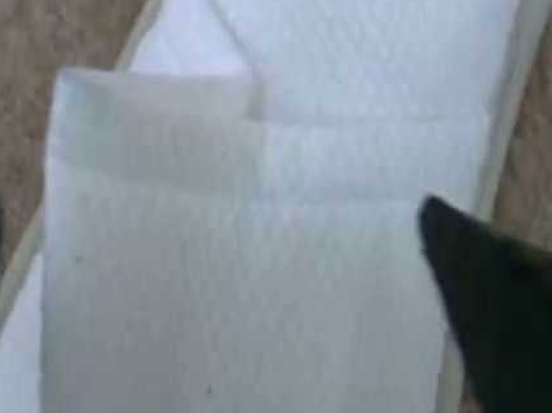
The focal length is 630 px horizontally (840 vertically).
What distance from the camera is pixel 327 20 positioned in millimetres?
166

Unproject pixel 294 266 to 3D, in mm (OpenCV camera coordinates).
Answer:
(4, 11, 158)

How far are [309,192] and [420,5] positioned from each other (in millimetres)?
46

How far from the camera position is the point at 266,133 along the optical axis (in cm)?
16.2

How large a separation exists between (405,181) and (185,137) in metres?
0.056

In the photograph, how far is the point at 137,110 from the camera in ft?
0.517

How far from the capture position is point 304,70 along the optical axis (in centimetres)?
16.5

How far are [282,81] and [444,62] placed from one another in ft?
0.133

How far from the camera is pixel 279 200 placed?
0.532 ft

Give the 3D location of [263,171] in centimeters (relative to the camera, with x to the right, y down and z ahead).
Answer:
(-0.4, -0.7, 16.2)

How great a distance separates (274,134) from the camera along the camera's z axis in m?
0.163

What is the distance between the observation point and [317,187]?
0.164 m

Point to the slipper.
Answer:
(237, 291)

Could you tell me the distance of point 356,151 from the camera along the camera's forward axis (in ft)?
0.543
